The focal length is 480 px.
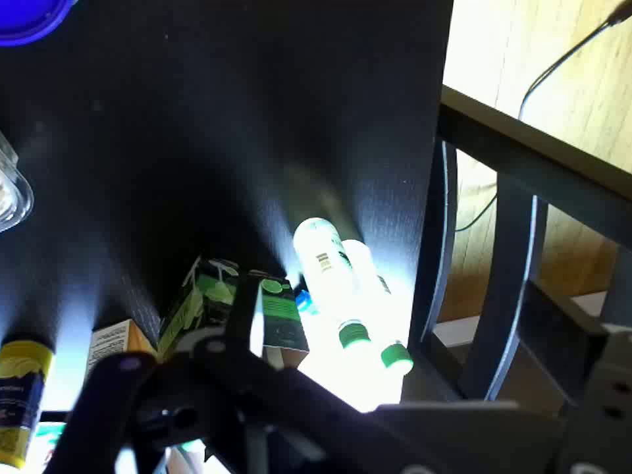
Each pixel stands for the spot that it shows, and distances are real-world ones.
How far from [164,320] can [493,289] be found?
1.208 feet

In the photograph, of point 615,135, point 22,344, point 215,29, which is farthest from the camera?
point 615,135

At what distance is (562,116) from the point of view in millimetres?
1485

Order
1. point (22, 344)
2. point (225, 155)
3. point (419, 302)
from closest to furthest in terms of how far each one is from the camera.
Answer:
point (225, 155), point (22, 344), point (419, 302)

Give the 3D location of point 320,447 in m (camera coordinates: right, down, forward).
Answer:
(0.001, 0.034, 0.078)

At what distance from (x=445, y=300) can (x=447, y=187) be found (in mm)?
1311

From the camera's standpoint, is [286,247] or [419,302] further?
[419,302]

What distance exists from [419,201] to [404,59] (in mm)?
158

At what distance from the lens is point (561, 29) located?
1.312m

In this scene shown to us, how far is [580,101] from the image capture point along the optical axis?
1.468 meters

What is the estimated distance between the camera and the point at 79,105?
40.1 cm

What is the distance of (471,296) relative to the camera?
181.5 centimetres

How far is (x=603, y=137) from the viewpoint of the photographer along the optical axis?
1.574m

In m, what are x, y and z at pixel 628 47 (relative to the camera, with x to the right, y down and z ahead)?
(0.888, -0.540, 1.406)

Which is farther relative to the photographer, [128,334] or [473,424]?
[128,334]

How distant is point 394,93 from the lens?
46.0 centimetres

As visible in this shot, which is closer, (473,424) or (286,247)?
(473,424)

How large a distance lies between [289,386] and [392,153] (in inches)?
16.76

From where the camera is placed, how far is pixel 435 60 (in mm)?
451

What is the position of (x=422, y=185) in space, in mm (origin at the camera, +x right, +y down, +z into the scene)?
(114, -55, 524)

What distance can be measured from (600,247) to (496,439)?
208.7 cm

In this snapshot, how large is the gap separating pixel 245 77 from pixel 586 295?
203.9cm

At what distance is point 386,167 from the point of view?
502 millimetres
